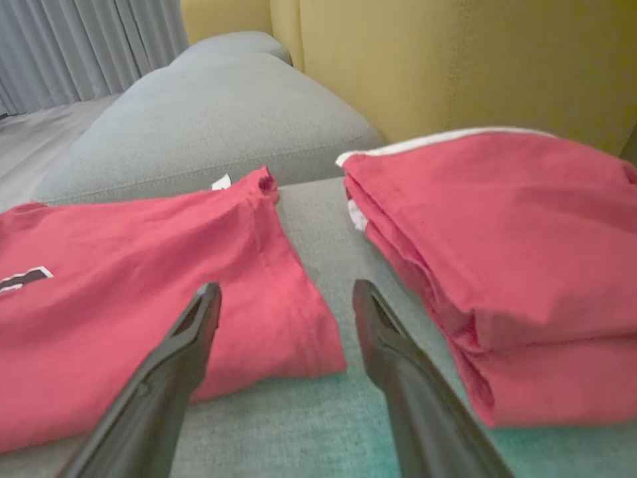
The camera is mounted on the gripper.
- how much farther the point at x=116, y=19 is than the point at x=245, y=433: 2635 millimetres.
- foreground pick, the point at x=232, y=244 vs the point at x=480, y=282: The point at x=480, y=282.
- the point at x=627, y=279 z distance from camera: 118 millimetres.
- more remote of the point at x=277, y=103 and the point at x=629, y=299: The point at x=277, y=103.
- the point at x=232, y=244 / the point at x=245, y=433 distance: 83 millimetres.
- true distance the point at x=480, y=282 to the point at x=627, y=279: 48 millimetres.
